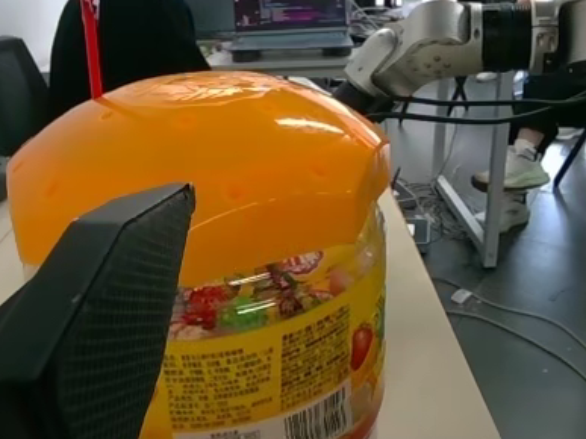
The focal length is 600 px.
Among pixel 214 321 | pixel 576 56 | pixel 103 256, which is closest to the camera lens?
pixel 103 256

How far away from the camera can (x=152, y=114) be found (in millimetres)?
189

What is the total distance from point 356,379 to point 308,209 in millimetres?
71

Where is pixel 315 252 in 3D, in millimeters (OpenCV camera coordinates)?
(7, 10, 189)

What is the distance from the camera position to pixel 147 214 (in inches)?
3.43

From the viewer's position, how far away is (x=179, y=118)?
186 millimetres

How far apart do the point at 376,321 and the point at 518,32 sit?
0.297 m

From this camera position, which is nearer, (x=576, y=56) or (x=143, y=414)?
(x=143, y=414)

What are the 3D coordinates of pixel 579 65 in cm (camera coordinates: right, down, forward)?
(20.6, -11.0, 40.3)

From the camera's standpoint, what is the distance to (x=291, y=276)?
7.35 inches

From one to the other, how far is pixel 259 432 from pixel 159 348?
0.122m

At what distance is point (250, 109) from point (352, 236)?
0.053 m

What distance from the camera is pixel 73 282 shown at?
69 mm

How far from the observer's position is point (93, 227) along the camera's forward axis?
79mm

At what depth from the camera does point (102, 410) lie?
0.234 ft

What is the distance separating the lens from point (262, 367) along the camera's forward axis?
0.191m

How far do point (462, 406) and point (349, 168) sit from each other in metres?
0.238

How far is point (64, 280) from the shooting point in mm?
69

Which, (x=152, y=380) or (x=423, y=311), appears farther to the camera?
(x=423, y=311)

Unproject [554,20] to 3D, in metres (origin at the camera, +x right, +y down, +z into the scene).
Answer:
(0.191, -0.146, 0.409)

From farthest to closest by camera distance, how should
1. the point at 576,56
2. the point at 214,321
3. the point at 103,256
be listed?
the point at 576,56 > the point at 214,321 > the point at 103,256

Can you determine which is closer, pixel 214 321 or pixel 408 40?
pixel 214 321
